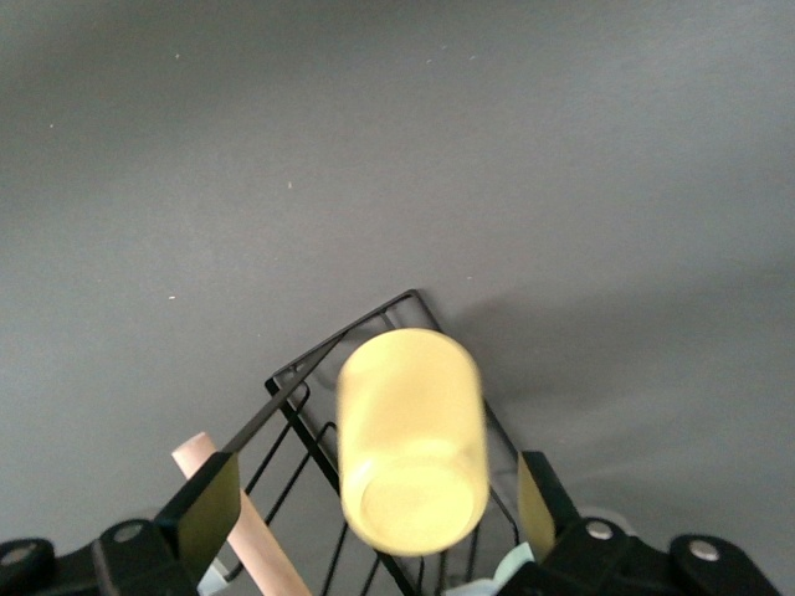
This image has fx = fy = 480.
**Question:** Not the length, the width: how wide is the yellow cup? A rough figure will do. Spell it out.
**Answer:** Six centimetres

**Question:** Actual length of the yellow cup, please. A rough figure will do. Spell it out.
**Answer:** Eleven centimetres

